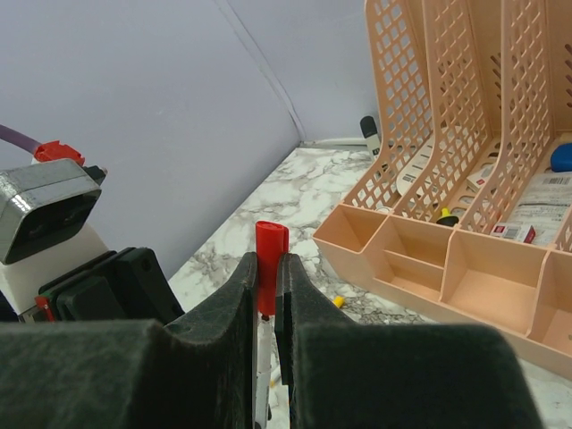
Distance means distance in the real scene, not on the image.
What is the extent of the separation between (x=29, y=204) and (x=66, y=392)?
14.5 cm

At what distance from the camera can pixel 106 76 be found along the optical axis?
0.62 m

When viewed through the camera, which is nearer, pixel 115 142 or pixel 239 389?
pixel 239 389

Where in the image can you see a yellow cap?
(338, 302)

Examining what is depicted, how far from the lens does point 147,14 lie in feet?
2.09

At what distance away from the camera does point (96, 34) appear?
0.60m

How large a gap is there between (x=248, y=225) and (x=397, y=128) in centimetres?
35.0

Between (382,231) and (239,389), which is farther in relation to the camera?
(382,231)

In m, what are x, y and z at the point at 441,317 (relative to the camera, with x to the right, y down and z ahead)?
(0.162, 0.107, 0.367)

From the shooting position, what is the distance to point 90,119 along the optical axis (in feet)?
2.01

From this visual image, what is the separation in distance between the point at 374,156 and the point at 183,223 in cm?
41.7

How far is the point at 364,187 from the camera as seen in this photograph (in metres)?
0.49

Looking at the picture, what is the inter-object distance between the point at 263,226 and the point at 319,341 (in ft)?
0.36

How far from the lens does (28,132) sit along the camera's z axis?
1.853 ft

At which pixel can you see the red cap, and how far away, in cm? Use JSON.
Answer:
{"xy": [271, 243], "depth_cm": 13.9}

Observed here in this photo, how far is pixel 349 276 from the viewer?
465 mm

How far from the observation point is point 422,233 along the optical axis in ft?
1.27

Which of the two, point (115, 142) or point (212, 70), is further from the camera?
point (212, 70)

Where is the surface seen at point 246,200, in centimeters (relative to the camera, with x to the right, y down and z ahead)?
(-9.3, -3.5, 79.7)
